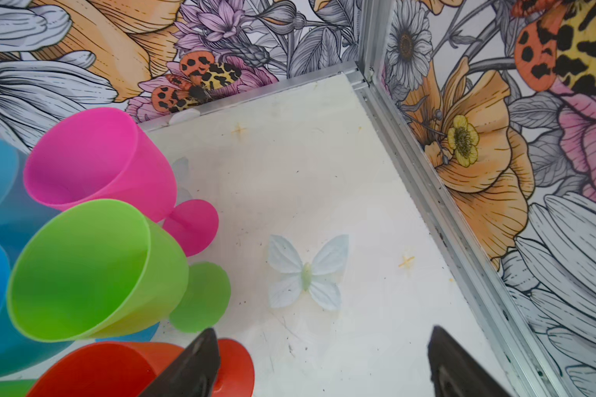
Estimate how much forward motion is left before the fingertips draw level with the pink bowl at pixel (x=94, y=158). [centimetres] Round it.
About 16 cm

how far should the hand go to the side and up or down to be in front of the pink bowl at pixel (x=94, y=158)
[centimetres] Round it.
20 cm left, then 1 cm up

